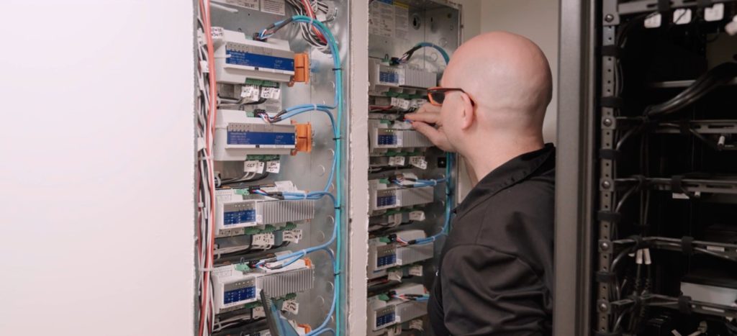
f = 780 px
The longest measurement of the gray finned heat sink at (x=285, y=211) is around 0.4 feet.
